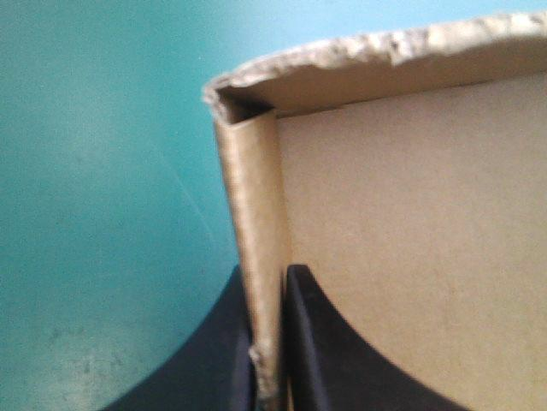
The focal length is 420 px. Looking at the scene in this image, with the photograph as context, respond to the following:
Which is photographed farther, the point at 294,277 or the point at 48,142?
the point at 48,142

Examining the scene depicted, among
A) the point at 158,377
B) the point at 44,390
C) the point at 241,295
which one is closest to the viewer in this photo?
the point at 158,377

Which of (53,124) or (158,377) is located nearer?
(158,377)

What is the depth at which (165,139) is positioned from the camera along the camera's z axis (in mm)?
334

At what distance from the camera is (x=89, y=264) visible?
0.310 m

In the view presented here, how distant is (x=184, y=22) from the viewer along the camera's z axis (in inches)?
14.25

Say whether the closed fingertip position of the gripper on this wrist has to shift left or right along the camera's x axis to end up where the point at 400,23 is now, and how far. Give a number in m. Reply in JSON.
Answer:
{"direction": "right", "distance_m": 0.106}

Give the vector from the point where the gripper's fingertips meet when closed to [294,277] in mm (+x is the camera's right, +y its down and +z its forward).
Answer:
(5, -8, -14)

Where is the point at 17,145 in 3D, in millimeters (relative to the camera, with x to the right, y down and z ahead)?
(-198, -31, 336)

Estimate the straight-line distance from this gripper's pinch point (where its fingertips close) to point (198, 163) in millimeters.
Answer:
221

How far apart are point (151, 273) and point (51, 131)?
141mm

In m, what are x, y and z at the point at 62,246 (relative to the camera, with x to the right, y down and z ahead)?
(-0.152, 0.045, 0.314)

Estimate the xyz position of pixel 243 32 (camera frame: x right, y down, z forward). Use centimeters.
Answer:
(-2.3, -12.8, 35.8)

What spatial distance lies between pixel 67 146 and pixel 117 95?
0.056 metres

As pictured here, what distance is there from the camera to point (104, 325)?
0.298 metres

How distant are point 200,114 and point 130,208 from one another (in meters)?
0.092

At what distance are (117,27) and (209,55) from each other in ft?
0.274

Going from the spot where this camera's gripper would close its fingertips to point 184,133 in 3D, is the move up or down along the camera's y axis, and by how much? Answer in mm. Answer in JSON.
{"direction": "up", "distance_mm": 72}

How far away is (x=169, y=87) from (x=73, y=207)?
11.9 cm

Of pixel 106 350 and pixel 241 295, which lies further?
pixel 106 350

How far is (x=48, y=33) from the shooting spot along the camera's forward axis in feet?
1.187

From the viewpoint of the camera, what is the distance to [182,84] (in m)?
0.347

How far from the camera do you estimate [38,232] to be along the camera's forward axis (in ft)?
1.039

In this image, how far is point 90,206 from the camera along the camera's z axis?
321 millimetres

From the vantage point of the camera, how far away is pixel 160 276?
30.7 cm

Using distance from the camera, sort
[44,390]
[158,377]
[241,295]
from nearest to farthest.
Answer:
[158,377]
[241,295]
[44,390]

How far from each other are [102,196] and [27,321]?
100 millimetres
